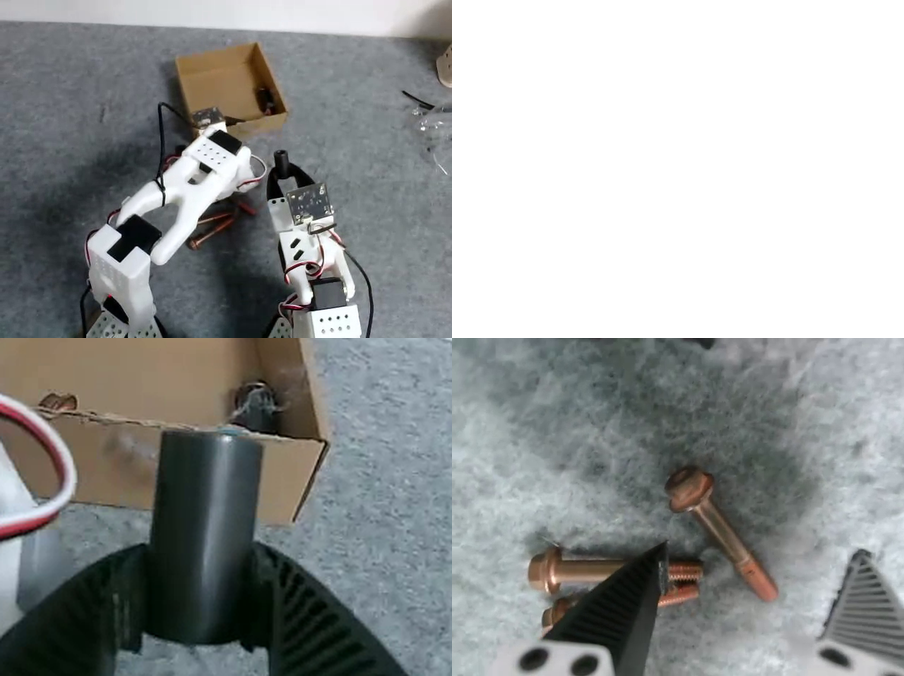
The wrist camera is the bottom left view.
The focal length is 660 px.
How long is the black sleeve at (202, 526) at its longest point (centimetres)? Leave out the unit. 3.9
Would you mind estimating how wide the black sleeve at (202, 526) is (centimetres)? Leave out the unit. 2.0
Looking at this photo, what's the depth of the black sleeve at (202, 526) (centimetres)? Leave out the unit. 12.2
